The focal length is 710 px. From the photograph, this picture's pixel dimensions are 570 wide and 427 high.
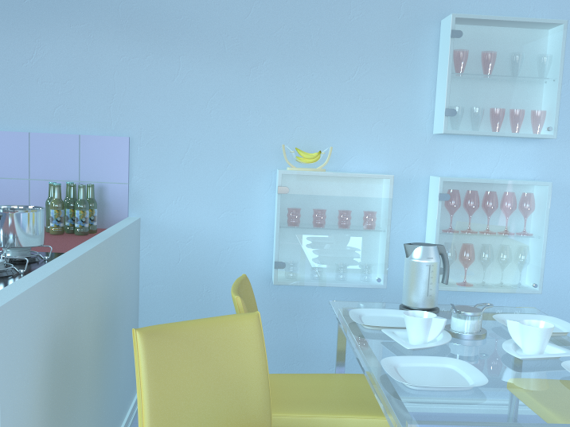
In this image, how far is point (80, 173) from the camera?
9.29ft

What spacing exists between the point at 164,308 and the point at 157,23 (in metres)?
1.14

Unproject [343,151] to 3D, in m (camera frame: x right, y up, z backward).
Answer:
(0.24, 0.25, -2.89)

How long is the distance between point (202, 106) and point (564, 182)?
1.53m

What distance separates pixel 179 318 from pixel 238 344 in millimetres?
1284

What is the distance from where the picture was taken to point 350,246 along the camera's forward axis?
109 inches

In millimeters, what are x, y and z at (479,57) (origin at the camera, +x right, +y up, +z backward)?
(744, 595, -2721)

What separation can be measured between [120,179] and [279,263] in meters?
0.73

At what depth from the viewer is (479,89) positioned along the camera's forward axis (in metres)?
2.73

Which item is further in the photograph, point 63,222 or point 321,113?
point 321,113

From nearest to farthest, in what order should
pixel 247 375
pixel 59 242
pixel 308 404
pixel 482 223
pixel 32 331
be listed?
1. pixel 32 331
2. pixel 247 375
3. pixel 308 404
4. pixel 59 242
5. pixel 482 223

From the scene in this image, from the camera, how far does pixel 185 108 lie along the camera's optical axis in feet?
9.32

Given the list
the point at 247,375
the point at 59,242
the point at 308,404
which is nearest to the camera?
the point at 247,375

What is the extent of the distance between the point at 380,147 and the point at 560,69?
0.75 metres

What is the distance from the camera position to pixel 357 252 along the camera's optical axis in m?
2.77

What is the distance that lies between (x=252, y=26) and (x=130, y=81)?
53 centimetres

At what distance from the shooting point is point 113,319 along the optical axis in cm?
235

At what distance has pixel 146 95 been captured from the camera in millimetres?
2831

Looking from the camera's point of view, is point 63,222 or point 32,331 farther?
point 63,222

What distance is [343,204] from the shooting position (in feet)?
9.02

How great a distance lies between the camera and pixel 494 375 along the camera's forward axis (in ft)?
5.47

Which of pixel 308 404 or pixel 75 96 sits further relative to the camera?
pixel 75 96

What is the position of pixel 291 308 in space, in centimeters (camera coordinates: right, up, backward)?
(3, -40, -294)
